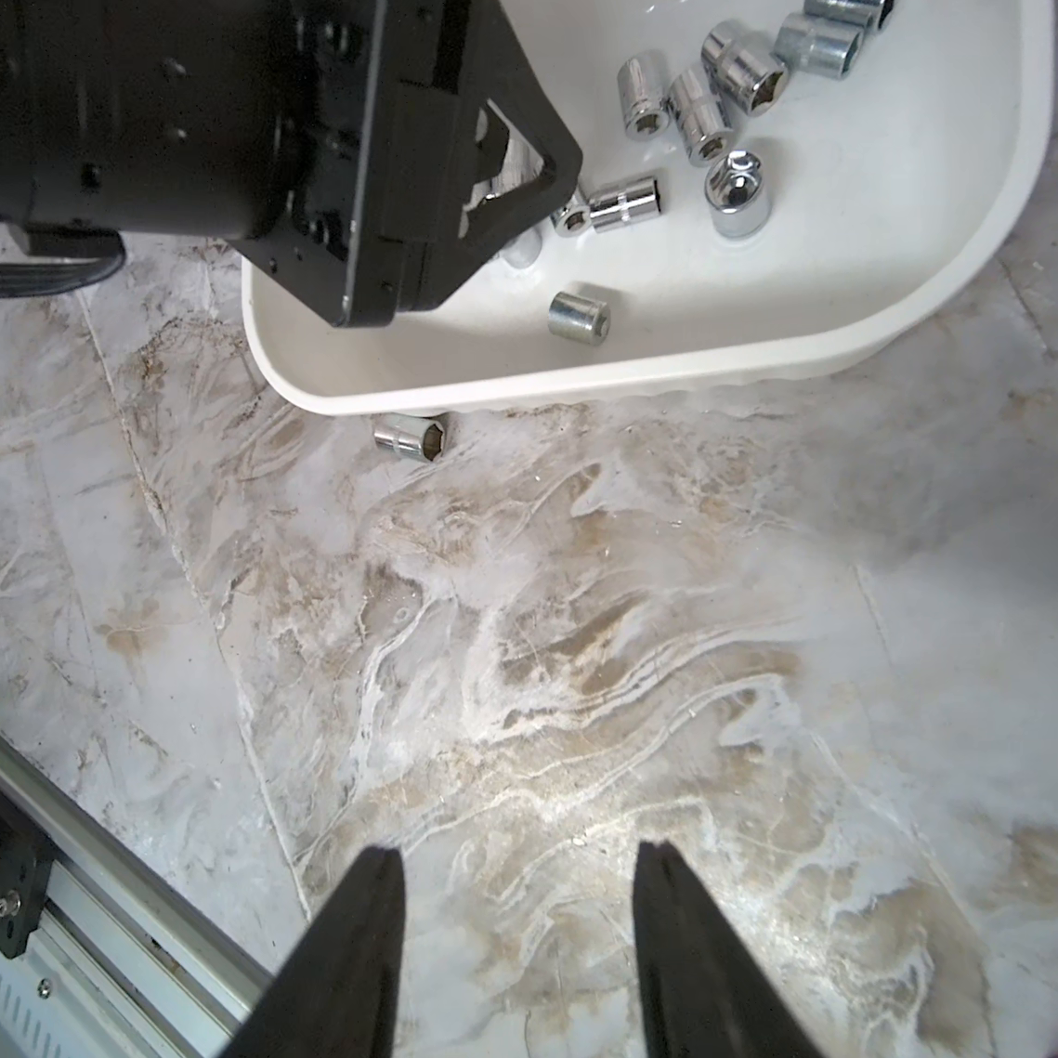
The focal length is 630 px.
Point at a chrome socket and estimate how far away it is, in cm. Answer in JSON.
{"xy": [748, 73], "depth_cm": 21.1}
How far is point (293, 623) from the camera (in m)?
0.30
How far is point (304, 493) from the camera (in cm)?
30.6
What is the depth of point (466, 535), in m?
0.27
